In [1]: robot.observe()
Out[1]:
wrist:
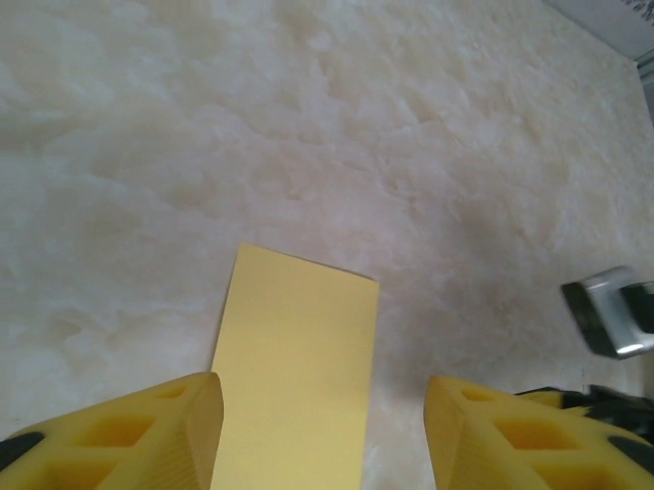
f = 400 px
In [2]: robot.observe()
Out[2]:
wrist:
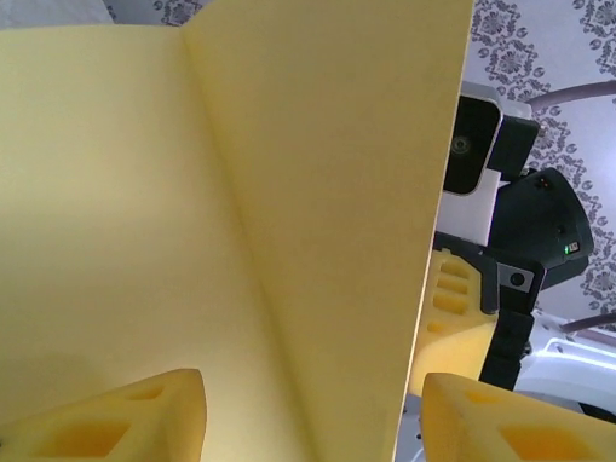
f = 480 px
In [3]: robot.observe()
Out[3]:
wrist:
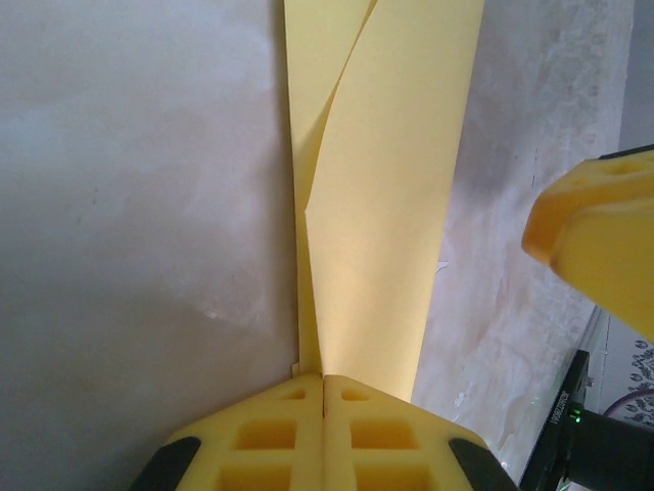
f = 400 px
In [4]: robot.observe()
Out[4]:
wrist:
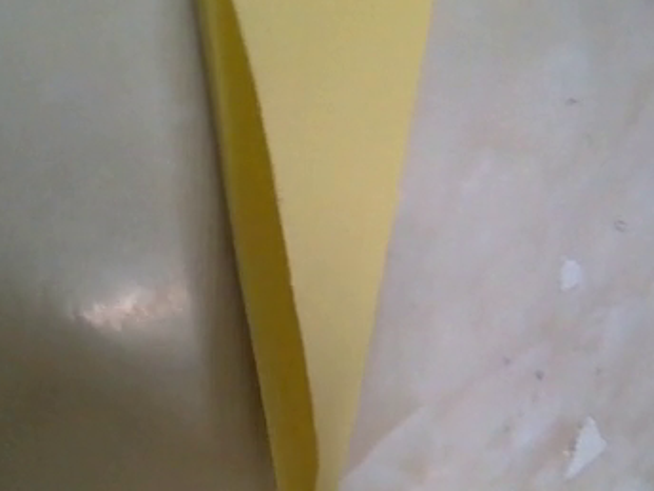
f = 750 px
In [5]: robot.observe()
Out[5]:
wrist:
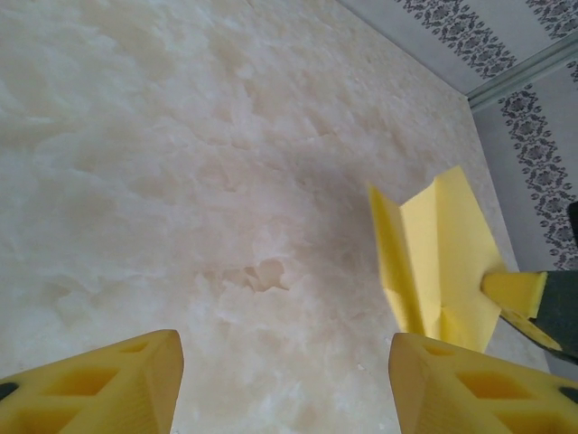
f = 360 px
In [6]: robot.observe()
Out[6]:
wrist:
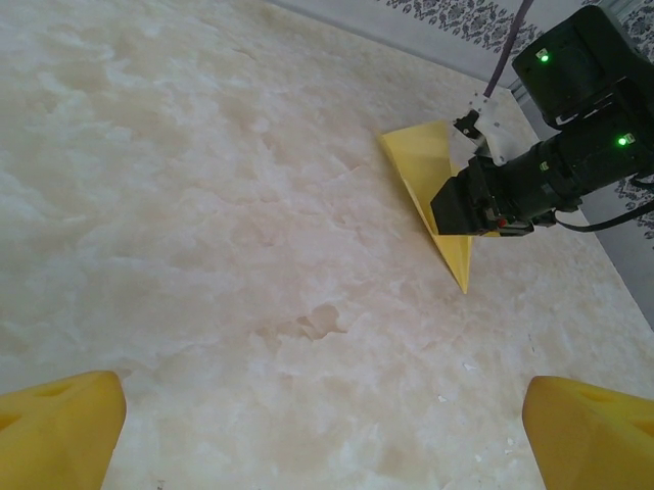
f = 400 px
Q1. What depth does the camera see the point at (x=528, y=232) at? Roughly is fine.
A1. 40 centimetres.

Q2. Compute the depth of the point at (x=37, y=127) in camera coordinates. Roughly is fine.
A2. 28 centimetres.

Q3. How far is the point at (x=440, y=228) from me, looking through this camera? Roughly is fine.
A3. 41 centimetres.

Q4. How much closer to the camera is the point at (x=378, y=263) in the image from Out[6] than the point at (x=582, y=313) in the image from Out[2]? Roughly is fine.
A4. 34 centimetres.

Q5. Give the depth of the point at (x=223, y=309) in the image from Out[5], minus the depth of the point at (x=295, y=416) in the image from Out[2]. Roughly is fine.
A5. 12 centimetres.

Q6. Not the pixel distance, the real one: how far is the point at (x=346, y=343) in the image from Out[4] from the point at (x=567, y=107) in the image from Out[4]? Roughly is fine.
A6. 5 centimetres.

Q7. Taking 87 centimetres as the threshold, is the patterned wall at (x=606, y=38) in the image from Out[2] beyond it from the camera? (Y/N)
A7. N.

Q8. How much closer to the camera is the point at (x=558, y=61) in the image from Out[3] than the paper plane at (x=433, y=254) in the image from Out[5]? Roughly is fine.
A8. 5 centimetres.

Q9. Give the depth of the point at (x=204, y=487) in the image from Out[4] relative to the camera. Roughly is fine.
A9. 8 centimetres.

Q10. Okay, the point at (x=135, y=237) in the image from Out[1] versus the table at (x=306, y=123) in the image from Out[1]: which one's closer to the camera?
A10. The point at (x=135, y=237) in the image from Out[1].

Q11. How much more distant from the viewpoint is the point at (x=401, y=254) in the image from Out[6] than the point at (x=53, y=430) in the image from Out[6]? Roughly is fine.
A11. 34 centimetres.

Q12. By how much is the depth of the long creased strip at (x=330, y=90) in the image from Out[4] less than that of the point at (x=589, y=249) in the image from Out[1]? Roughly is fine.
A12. 36 centimetres.

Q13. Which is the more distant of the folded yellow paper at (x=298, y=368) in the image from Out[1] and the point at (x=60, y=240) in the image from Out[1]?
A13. The folded yellow paper at (x=298, y=368) in the image from Out[1].

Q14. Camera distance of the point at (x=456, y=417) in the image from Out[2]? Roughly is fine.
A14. 8 centimetres.

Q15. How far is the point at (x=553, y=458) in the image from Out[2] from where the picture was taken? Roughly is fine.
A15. 7 centimetres.

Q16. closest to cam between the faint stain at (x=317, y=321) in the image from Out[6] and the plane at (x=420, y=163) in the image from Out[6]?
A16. The faint stain.

